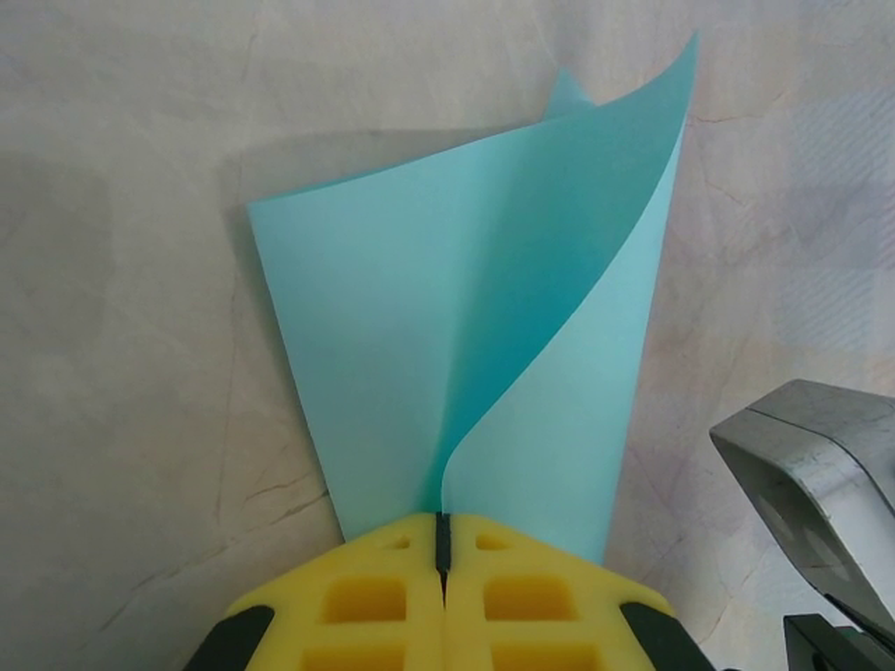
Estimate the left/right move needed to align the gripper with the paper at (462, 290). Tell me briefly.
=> 0.003 m to the right, roughly.
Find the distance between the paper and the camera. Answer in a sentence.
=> That's 0.087 m.
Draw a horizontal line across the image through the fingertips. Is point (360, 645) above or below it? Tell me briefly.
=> In the image, point (360, 645) is below the fingertips.
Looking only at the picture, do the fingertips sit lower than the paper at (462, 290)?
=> Yes.
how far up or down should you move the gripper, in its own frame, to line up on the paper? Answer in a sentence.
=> I'd say 0.041 m up.
